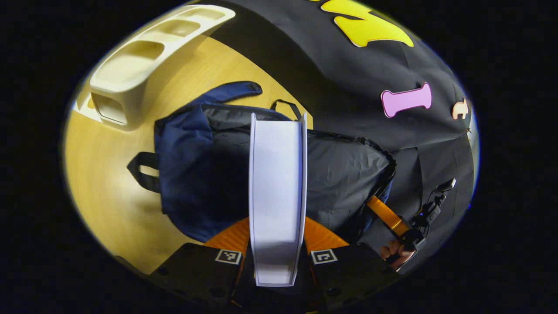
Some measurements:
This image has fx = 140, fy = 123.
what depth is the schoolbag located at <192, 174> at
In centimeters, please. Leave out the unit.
17.6

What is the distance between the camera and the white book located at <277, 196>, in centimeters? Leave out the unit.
9.7

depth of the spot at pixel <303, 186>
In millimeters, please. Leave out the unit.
96

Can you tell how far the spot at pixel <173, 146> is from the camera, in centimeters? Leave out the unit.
16.2

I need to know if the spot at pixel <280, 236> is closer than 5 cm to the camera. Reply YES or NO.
NO

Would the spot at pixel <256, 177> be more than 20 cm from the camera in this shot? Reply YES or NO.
NO

